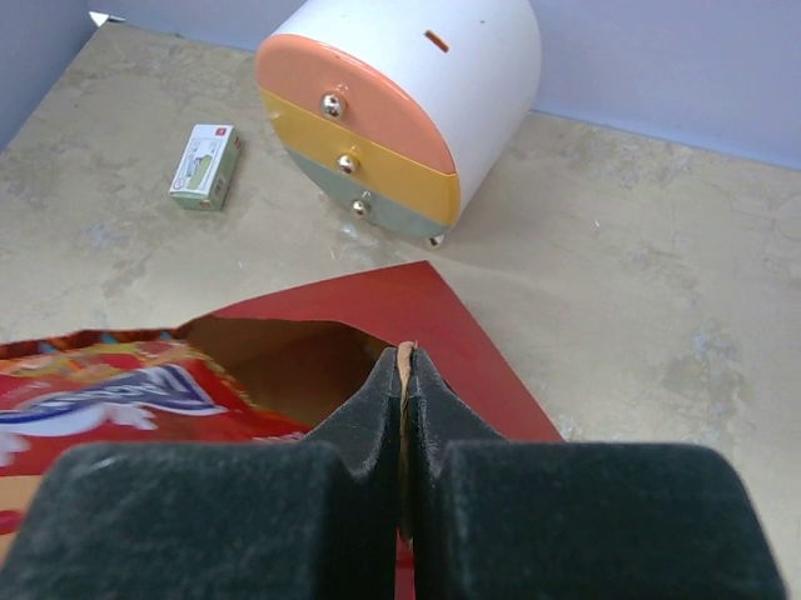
What's the end-to-end length of the small white-green box? Roughly is fine. Spell it out.
five inches
Can you see whether the thin twisted paper handle or the small white-green box is farther from the camera?
the small white-green box
